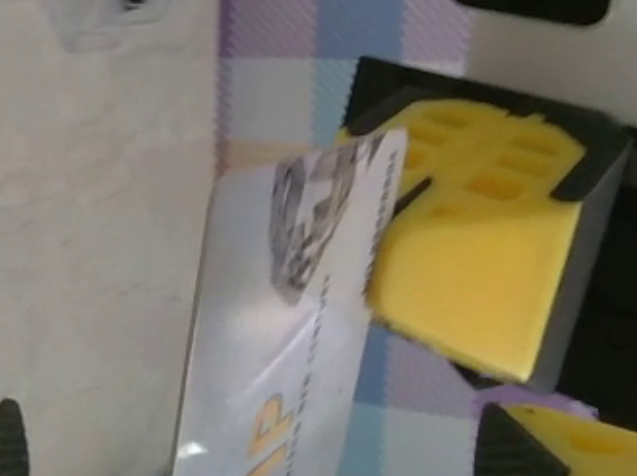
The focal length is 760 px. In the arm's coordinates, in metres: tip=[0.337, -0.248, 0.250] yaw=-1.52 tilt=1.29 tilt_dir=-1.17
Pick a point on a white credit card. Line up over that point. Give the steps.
White credit card: pixel (297, 225)
Where the gripper would land: (202, 435)
Gap right in the picture ≈ 0.012 m
Gap up in the picture ≈ 0.024 m
Picture right, in the arm's axes = (cos(yaw), sin(yaw)) = (cos(-1.52), sin(-1.52)) = (0.051, -0.999)
Picture up, in the arm's axes = (-sin(yaw), cos(yaw)) = (0.999, 0.051)
Move = gap right × picture right + gap up × picture up = 0.012 × (0.051, -0.999) + 0.024 × (0.999, 0.051) = (0.025, -0.011) m
New position = tip + move = (0.337, -0.248) + (0.025, -0.011) = (0.362, -0.259) m
Distance to move = √(0.025² + (-0.011)²) = 0.027 m
Lined up to begin with (within 0.02 m)? 0.027 ≥ 0.02, so no
